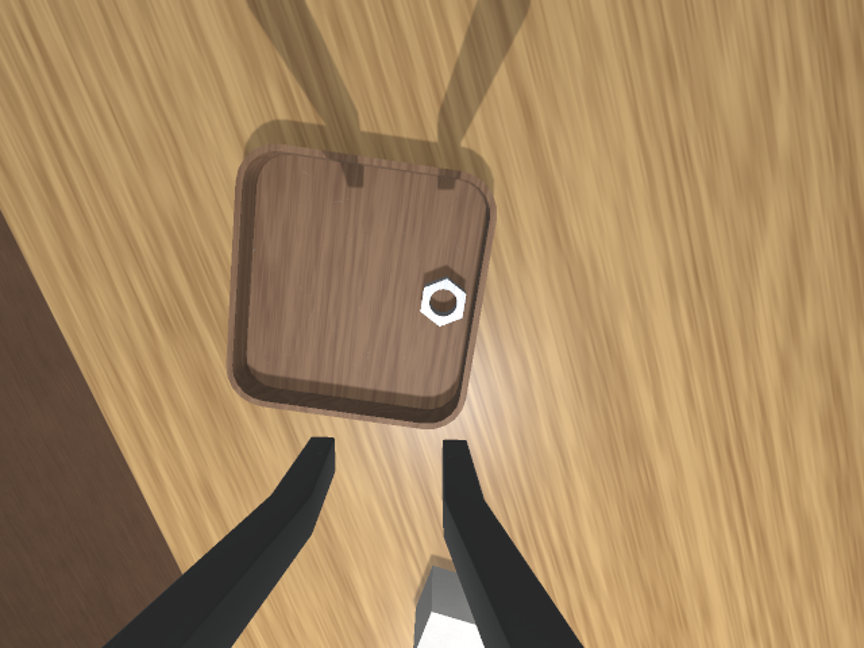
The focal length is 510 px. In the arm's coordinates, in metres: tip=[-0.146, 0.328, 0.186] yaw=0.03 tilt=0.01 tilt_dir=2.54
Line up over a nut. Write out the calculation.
Nut: pixel (450, 313)
Going straight down, the gripper lands at: (414, 329)
Error right in the picture: about 0.017 m
Error up in the picture: about 0.009 m
Picture right, in the arm's axes = (cos(yaw), sin(yaw)) = (cos(0.03), sin(0.03)) = (1.000, 0.030)
Picture up, in the arm's axes = (-sin(yaw), cos(yaw)) = (-0.030, 1.000)
Move = error right * picture right + error up * picture up = 0.017 * (1.000, 0.030) + 0.009 * (-0.030, 1.000) = (0.017, 0.010) m
Target = tip + move = (-0.146, 0.328) + (0.017, 0.010) = (-0.129, 0.338) m
Distance to move = sqrt(0.017^2 + 0.010^2) = 0.01972 m
Lined up before the move (within 0.02 m)? 0.01972 < 0.02, so yes
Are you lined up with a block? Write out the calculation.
Block: pixel (444, 614)
Going straight down, the gripper lands at: (414, 329)
Error right in the picture: about 0.018 m
Error up in the picture: about -0.136 m
Picture right, in the arm's axes = (cos(yaw), sin(yaw)) = (cos(0.03), sin(0.03)) = (1.000, 0.030)
Picture up, in the arm's axes = (-sin(yaw), cos(yaw)) = (-0.030, 1.000)
Move = error right * picture right + error up * picture up = 0.018 * (1.000, 0.030) + (-0.136) * (-0.030, 1.000) = (0.022, -0.135) m
Target = tip + move = (-0.146, 0.328) + (0.022, -0.135) = (-0.124, 0.193) m
Distance to move = sqrt(0.022^2 + (-0.135)^2) = 0.137 m
Lined up (within 0.02 m)? 0.137 >= 0.02, so no
